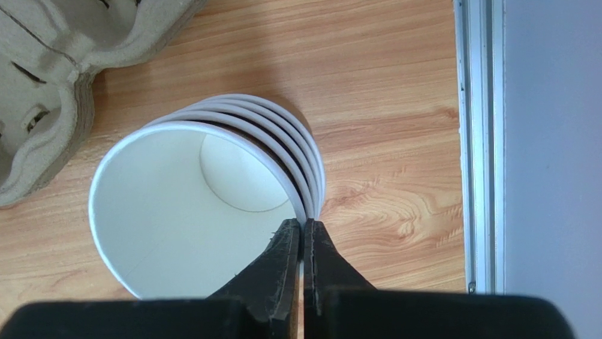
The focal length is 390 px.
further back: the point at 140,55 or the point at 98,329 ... The point at 140,55.
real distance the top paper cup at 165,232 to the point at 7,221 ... 186 mm.
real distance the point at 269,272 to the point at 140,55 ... 165 mm.
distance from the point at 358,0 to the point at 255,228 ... 179 mm.
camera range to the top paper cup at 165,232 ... 178 mm.
